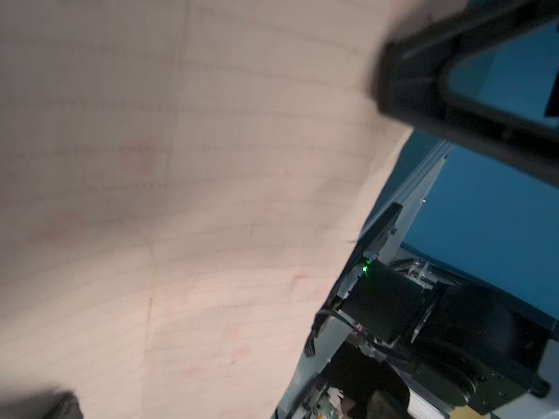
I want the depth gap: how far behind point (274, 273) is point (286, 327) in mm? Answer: 22 millimeters
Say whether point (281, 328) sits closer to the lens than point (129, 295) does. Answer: No
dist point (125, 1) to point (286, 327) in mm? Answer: 128 millimeters
